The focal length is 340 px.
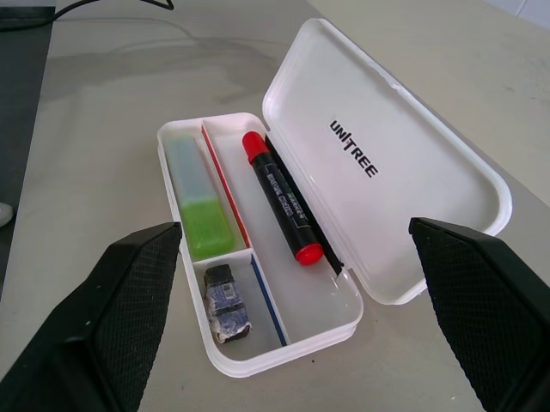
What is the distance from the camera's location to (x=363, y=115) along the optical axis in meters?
0.215

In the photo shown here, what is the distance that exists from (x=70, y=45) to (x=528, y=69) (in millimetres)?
610

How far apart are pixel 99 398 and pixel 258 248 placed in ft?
0.538

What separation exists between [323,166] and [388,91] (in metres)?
0.065

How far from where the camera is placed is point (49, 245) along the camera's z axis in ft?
0.704

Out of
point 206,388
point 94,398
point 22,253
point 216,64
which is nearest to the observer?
point 94,398

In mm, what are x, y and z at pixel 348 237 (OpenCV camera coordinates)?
(50, 21, 218)

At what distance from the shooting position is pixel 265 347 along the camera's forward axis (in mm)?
178

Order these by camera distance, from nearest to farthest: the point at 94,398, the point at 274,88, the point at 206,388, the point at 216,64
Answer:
the point at 94,398 → the point at 206,388 → the point at 274,88 → the point at 216,64

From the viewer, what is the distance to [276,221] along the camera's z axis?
23.7cm

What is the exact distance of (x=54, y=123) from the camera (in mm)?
300

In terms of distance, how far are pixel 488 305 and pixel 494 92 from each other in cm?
45.2

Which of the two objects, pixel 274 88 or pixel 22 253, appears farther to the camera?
pixel 274 88

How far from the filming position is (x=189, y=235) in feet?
0.686

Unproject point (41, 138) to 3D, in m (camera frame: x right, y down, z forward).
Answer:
(-0.194, -0.056, 0.285)

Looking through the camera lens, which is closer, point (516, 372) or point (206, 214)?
point (516, 372)

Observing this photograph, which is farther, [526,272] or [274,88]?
[274,88]

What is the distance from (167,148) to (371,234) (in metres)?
0.169

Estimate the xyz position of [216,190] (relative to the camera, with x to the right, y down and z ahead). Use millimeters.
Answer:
(-40, -10, 250)

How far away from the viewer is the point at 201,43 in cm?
43.0

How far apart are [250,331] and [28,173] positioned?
20.9 cm

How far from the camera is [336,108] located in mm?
235

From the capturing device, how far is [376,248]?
0.199 m
